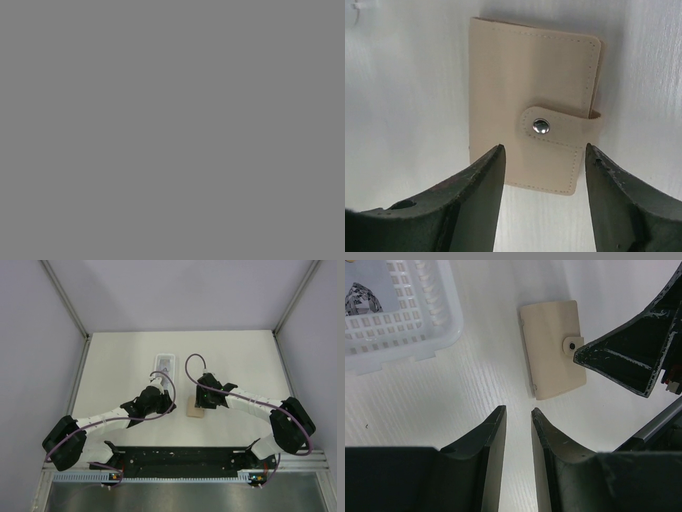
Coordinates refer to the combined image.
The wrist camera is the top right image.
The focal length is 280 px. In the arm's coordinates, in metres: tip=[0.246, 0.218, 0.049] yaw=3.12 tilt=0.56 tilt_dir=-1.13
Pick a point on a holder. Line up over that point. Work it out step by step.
Holder: pixel (531, 111)
Going straight down, the gripper lands at: (551, 140)
Offset right in the picture ≈ -0.011 m
Offset up in the picture ≈ 0.018 m
Picture right, in the arm's axes = (cos(yaw), sin(yaw)) = (cos(3.12), sin(3.12)) = (-1.000, 0.022)
Picture up, in the arm's axes = (-sin(yaw), cos(yaw)) = (-0.022, -1.000)
Move = offset right × picture right + offset up × picture up = -0.011 × (-1.000, 0.022) + 0.018 × (-0.022, -1.000) = (0.011, -0.018) m
New position = tip + move = (0.246, 0.218) + (0.011, -0.018) = (0.257, 0.200) m
Length of the move = √(0.011² + (-0.018)²) = 0.021 m
Lined up to begin with (within 0.02 m)? 0.021 ≥ 0.02, so no
